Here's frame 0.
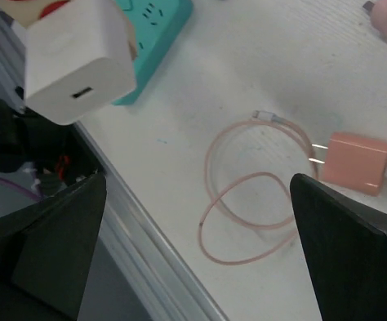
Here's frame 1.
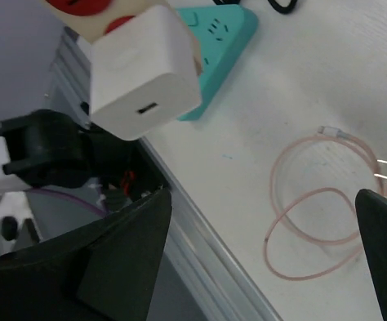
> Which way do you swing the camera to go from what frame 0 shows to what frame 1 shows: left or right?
left
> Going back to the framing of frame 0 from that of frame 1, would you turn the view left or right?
right
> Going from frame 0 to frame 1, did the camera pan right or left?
left
